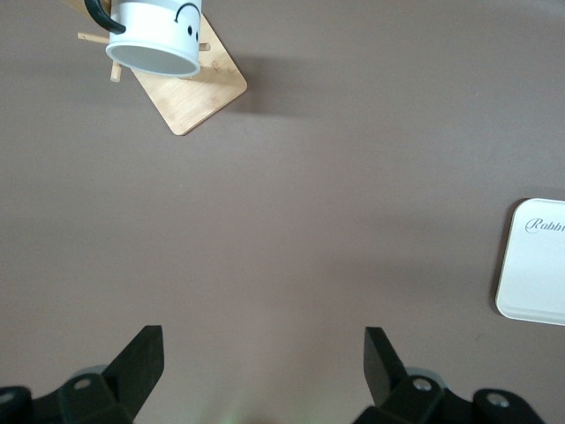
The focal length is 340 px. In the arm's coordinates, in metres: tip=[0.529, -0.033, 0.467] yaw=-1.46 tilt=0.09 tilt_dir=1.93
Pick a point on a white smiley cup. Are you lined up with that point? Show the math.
White smiley cup: at (154, 33)
Spot straight below the gripper: (301, 221)
Offset right in the picture ≈ -0.125 m
Offset up in the picture ≈ 0.220 m
Picture right, in the arm's axes = (cos(yaw), sin(yaw)) = (cos(-1.46), sin(-1.46)) = (0.111, -0.994)
Picture up, in the arm's axes = (-sin(yaw), cos(yaw)) = (0.994, 0.111)
Move = offset right × picture right + offset up × picture up = -0.125 × (0.111, -0.994) + 0.220 × (0.994, 0.111) = (0.205, 0.149) m
Target = tip + move = (0.529, -0.033) + (0.205, 0.149) = (0.734, 0.116) m
Length of the move = √(0.205² + 0.149²) = 0.253 m
Lined up (within 0.02 m)? 0.253 ≥ 0.02, so no
